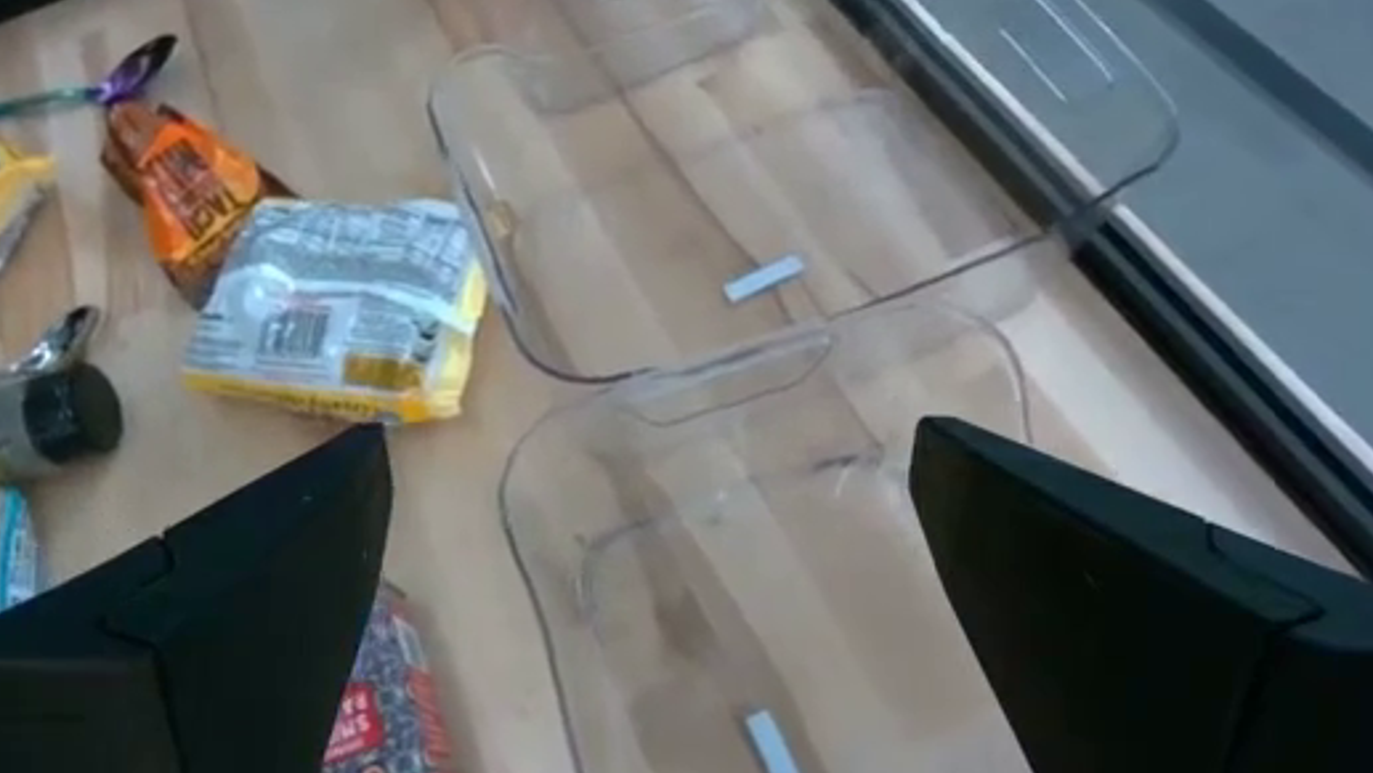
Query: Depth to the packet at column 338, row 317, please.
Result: 38.0 centimeters
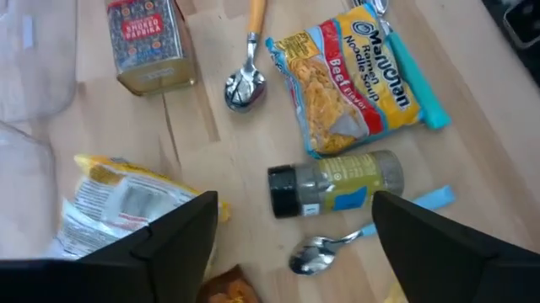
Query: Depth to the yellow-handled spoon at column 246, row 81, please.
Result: 26.6 centimeters
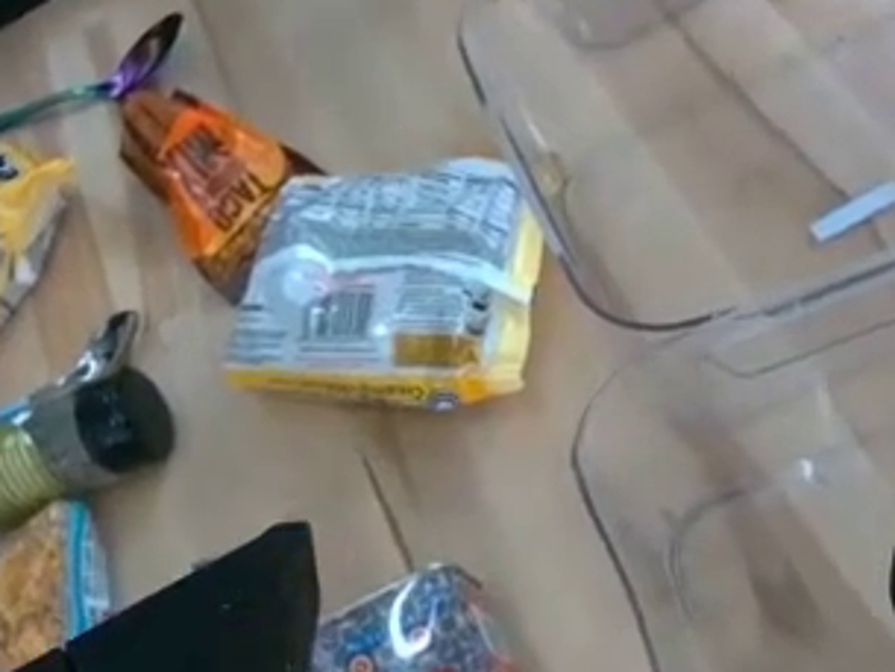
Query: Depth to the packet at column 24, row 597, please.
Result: 37.4 centimeters
